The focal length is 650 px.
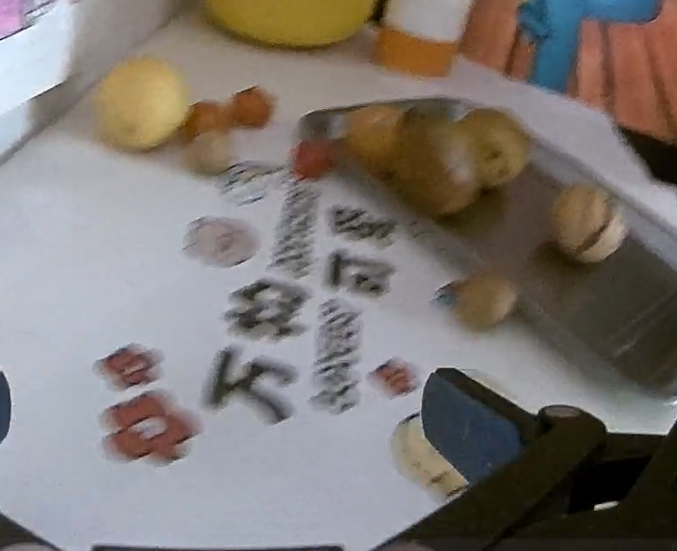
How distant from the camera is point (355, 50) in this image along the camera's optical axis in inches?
24.55

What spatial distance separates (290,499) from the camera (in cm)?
20.9

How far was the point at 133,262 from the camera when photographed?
283 millimetres

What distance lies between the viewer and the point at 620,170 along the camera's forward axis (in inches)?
21.93

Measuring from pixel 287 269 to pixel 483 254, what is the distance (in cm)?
12.4

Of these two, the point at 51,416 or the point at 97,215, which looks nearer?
the point at 51,416

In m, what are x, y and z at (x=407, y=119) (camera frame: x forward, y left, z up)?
(0.349, -0.039, 0.085)

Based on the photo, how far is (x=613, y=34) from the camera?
2.929ft

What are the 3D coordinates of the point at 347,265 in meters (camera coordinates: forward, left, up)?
(0.327, -0.004, 0.005)

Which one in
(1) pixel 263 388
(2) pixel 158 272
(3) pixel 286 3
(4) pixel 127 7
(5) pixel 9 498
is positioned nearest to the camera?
(5) pixel 9 498

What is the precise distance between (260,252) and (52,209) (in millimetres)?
107

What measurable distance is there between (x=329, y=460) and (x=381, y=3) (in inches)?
22.22

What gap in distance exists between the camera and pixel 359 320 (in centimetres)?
29.4

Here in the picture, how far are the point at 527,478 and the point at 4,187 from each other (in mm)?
301

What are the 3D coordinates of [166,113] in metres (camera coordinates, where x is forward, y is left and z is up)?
(0.347, 0.096, 0.091)

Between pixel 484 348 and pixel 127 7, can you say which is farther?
pixel 127 7

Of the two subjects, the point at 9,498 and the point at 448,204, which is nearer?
the point at 9,498

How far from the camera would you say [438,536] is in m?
0.07

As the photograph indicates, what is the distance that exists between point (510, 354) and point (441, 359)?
0.04 metres

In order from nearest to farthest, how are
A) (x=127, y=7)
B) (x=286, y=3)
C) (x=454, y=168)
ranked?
1. (x=454, y=168)
2. (x=127, y=7)
3. (x=286, y=3)

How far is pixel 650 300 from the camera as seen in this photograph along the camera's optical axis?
37.6cm

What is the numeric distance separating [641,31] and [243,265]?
867mm

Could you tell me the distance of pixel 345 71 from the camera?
22.45 inches
